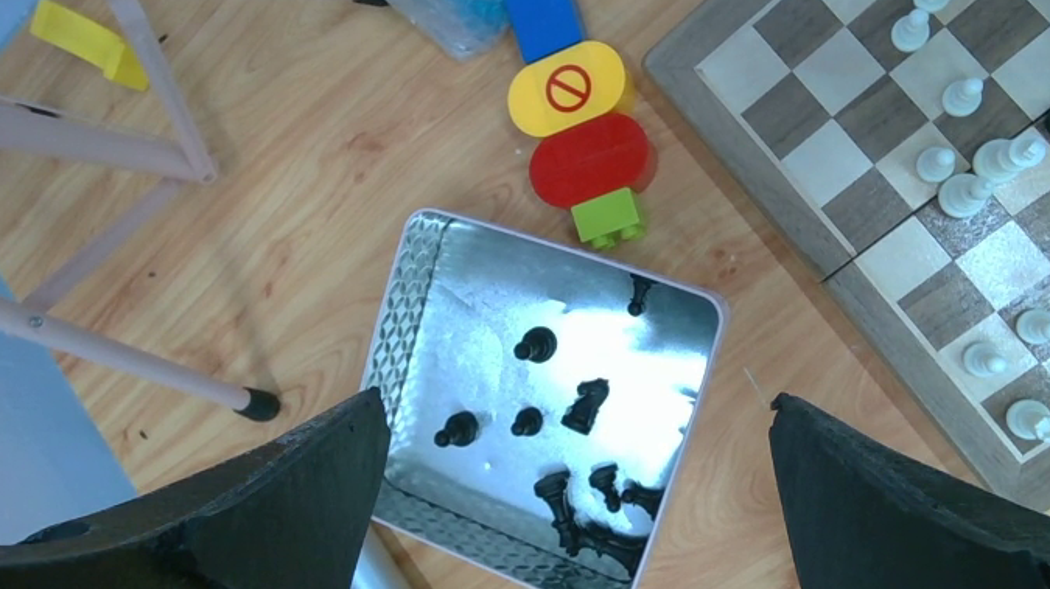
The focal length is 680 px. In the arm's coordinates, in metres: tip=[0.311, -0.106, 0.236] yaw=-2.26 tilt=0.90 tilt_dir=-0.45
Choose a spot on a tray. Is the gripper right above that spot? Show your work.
Tray: at (409, 305)
Spot straight below the gripper: (695, 353)
Error right in the image ~ -0.161 m
Error up in the image ~ 0.024 m
Image right, in the arm's axes = (cos(yaw), sin(yaw)) = (cos(-2.26), sin(-2.26)) = (-0.636, -0.772)
Image up, in the arm's axes = (-sin(yaw), cos(yaw)) = (0.772, -0.636)
Move = error right * image right + error up * image up = -0.161 * (-0.636, -0.772) + 0.024 * (0.772, -0.636) = (0.121, 0.109) m
New position = tip + move = (0.311, -0.106) + (0.121, 0.109) = (0.432, 0.003) m
Distance to move = sqrt(0.121**2 + 0.109**2) = 0.163 m
Lined up (within 0.02 m)? 0.163 >= 0.02, so no
